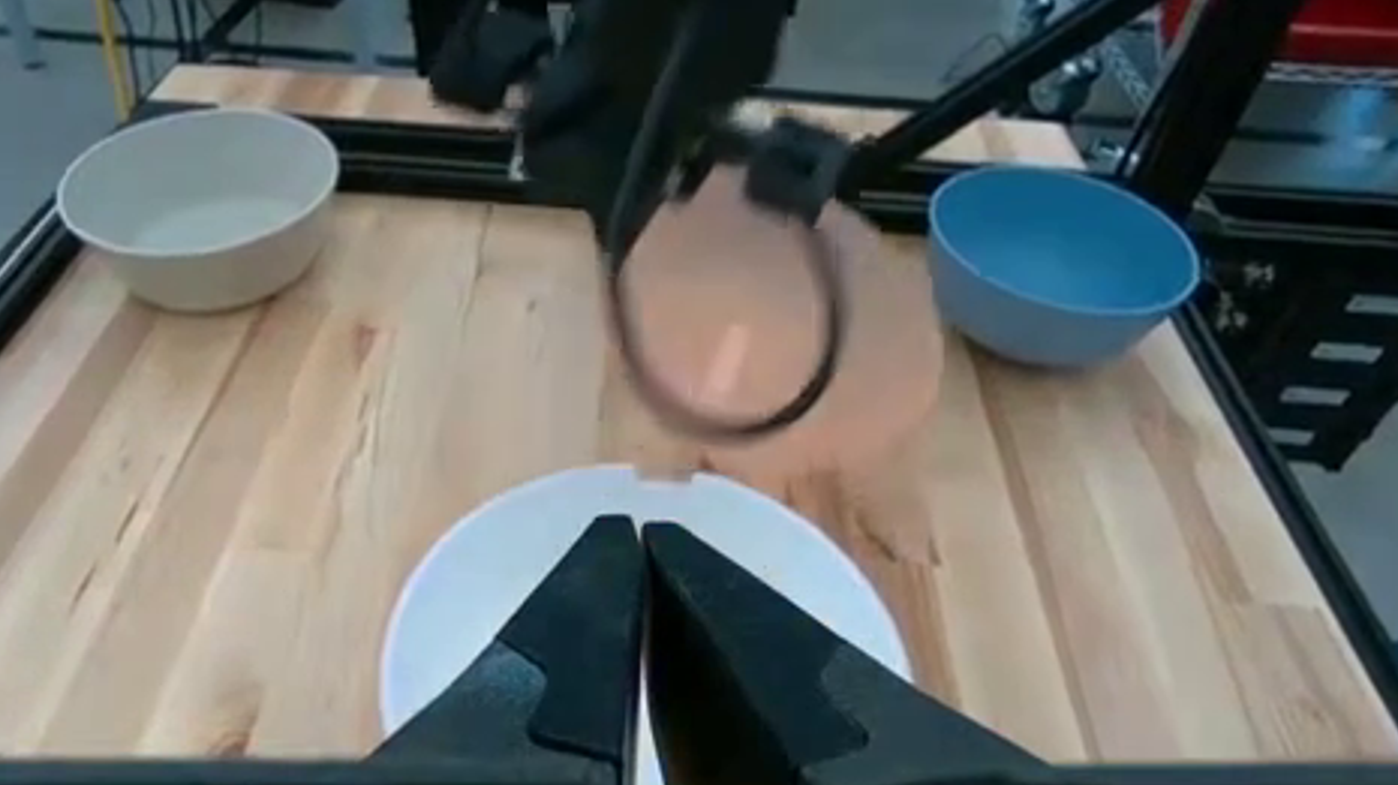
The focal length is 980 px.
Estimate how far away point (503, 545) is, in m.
0.387
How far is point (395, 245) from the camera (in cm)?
67.0
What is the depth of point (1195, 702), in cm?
43.1
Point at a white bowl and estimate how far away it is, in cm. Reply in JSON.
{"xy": [196, 193], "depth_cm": 67.4}
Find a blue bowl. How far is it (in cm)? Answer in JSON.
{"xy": [1065, 266], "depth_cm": 61.9}
